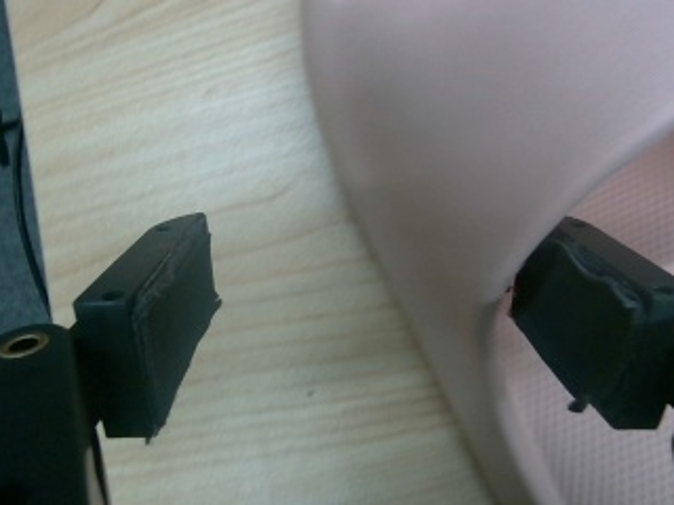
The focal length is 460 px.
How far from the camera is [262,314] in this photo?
0.15 m

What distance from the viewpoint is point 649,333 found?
2.84 inches

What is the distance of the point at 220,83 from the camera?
16.0 centimetres

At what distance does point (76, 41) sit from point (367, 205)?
125mm

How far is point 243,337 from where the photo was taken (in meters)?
0.15

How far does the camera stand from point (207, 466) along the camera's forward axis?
14.5 cm

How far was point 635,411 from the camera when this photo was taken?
0.08 meters

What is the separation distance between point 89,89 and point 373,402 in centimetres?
14.8

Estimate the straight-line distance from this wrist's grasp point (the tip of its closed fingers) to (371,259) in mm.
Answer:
41

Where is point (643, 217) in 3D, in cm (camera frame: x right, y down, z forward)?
(8.3, -0.9, 12.4)

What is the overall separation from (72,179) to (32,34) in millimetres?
60

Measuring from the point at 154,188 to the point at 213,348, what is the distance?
0.193ft

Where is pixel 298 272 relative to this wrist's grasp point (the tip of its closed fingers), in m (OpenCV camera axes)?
(-0.017, 0.011, 0.042)

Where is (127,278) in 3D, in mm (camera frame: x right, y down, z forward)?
(-36, 4, 77)

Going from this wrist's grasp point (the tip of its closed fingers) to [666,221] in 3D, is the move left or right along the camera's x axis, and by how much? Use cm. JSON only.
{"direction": "right", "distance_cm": 8.4}

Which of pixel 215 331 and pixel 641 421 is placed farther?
pixel 215 331

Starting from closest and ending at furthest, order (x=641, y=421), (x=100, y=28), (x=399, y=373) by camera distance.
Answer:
1. (x=641, y=421)
2. (x=399, y=373)
3. (x=100, y=28)

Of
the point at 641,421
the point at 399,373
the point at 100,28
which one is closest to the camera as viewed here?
the point at 641,421

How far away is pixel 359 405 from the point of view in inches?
5.61

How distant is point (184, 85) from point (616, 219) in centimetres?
14.5

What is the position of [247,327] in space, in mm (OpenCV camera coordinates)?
(-29, 24, 149)

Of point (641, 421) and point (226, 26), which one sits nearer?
point (641, 421)

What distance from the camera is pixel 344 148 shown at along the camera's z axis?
149mm

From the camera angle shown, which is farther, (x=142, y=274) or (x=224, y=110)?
(x=224, y=110)

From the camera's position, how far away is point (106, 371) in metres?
0.07

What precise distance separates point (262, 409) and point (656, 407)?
10.6 cm

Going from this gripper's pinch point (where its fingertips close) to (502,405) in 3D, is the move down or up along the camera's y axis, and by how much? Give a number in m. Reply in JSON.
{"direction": "down", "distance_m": 0.042}
